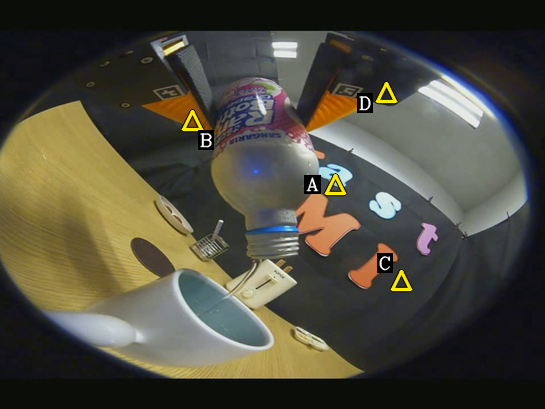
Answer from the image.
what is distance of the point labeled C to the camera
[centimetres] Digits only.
67.9
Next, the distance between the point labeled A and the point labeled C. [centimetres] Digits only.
74.4
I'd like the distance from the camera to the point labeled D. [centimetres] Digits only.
6.4
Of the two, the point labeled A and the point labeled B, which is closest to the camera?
point labeled B
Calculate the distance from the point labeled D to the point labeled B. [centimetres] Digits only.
12.2
